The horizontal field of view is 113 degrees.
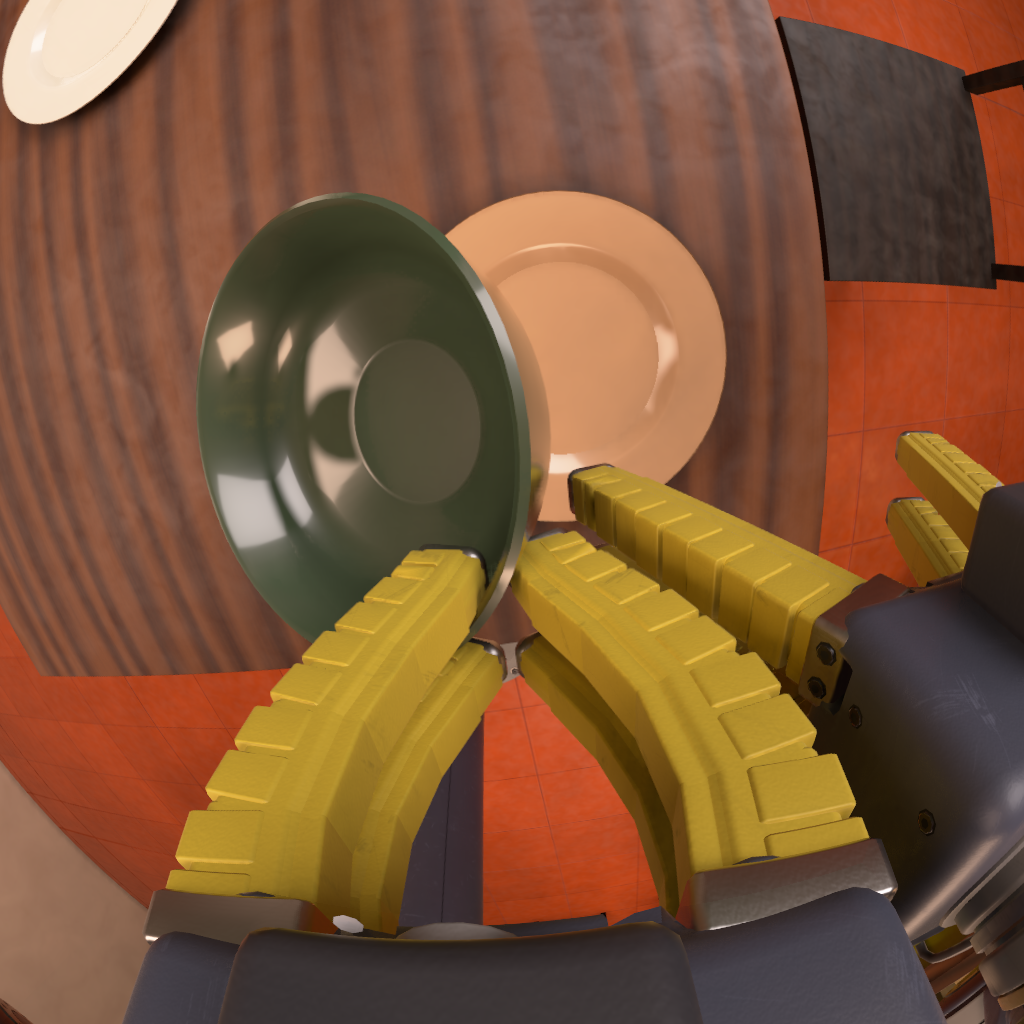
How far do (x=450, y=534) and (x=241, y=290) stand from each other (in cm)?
11.5

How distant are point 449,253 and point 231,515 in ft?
0.454

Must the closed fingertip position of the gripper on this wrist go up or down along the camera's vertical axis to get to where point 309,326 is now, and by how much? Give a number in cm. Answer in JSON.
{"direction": "up", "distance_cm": 9.9}

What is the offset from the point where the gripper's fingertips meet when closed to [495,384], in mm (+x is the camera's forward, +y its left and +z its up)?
(13, 3, 68)

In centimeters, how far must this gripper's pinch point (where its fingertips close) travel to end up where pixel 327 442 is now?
10.8

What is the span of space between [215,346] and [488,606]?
140mm

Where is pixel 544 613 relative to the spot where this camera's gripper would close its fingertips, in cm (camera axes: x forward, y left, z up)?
(-3.2, -0.9, 0.6)

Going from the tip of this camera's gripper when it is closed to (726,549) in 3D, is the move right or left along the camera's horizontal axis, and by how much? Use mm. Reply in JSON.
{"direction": "right", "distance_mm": 50}

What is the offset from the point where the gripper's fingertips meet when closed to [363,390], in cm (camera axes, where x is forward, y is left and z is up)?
(4.8, 5.5, 7.5)

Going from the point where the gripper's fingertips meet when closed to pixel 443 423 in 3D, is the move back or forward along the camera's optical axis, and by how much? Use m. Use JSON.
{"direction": "forward", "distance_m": 0.033}

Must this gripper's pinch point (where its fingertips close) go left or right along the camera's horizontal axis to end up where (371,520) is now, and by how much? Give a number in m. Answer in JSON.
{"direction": "left", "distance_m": 0.053}

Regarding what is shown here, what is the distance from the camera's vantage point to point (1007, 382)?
1140 millimetres

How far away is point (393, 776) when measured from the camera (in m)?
0.103

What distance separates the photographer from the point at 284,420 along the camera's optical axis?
197 millimetres

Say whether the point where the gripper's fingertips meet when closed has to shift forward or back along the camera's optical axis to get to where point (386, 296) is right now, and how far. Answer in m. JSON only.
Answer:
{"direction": "forward", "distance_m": 0.022}

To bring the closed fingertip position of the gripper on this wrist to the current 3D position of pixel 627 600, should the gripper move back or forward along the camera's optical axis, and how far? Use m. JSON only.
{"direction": "back", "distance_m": 0.042}

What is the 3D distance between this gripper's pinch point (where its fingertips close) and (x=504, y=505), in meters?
0.036

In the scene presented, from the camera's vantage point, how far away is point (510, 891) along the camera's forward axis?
2057mm

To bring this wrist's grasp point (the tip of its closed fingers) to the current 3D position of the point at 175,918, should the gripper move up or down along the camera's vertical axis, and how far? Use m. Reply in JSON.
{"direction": "down", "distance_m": 0.023}

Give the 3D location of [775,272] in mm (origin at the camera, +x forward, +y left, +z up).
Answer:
(362, -219, 199)
